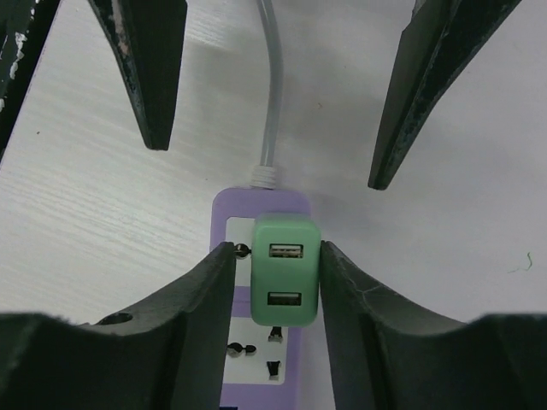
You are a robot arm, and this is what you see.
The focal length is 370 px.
how far behind the spot at x=283, y=208, depth-wise, is the spot at x=523, y=58?
1: 1.8 cm
2: 3.6 cm
2
how far behind the spot at x=344, y=331, depth-wise, is the spot at x=214, y=166?
1: 12.2 cm
2: 26.8 cm
1
how far behind the spot at x=538, y=330, depth-wise, is the spot at x=459, y=219?
1: 11.1 cm
2: 18.5 cm
2
What's the range from the camera to the spot at x=532, y=211?
1: 51.8 cm
2: 22.0 cm
3: 33.8 cm
4: 79.4 cm
2
dist the spot at x=344, y=331 to the spot at x=459, y=219?
1: 16.4 cm
2: 8.0 cm
1
How much is the distance from the spot at x=523, y=58 to the spot at x=538, y=330?
1: 15.8 cm
2: 37.3 cm
3: 10.3 cm
4: 24.3 cm
4
how far is the spot at x=532, y=211 from the spot at x=214, y=166 in real life
1: 19.3 cm
2: 33.8 cm
3: 59.1 cm
1
